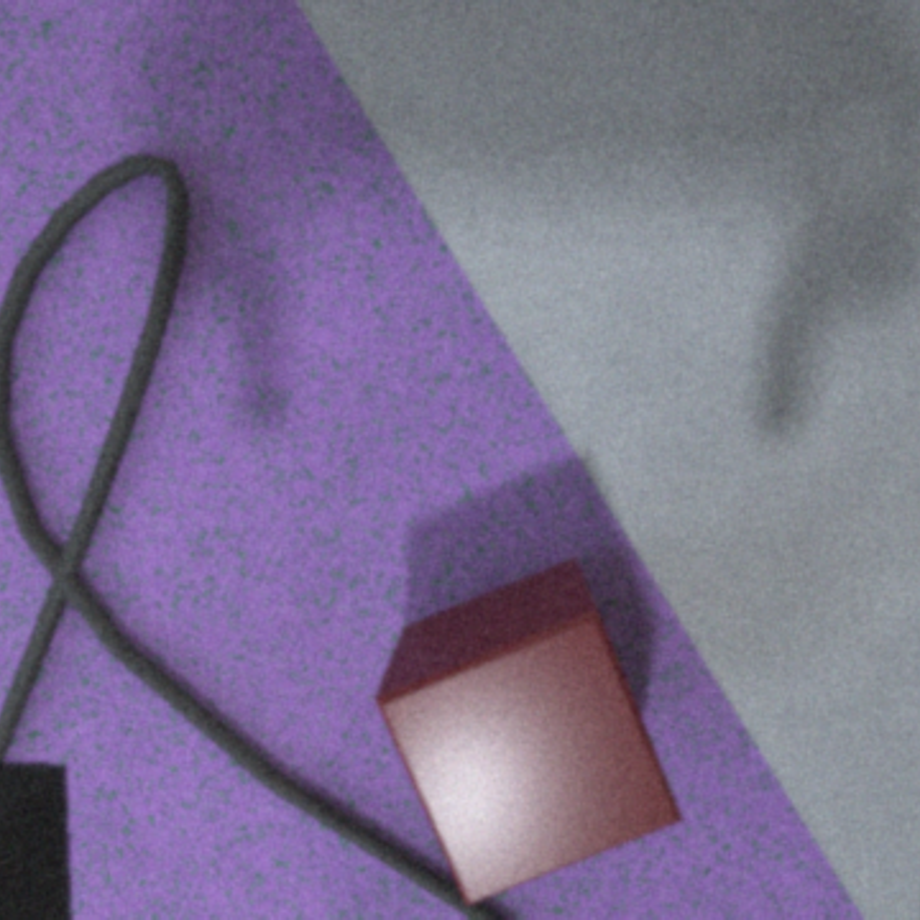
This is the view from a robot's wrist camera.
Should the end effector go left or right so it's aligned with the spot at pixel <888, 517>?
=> right
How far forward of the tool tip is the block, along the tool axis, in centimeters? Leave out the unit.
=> 4.4
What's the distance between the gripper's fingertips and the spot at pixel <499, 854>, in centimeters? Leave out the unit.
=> 5.3
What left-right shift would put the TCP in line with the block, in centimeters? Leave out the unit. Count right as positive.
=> 0.3
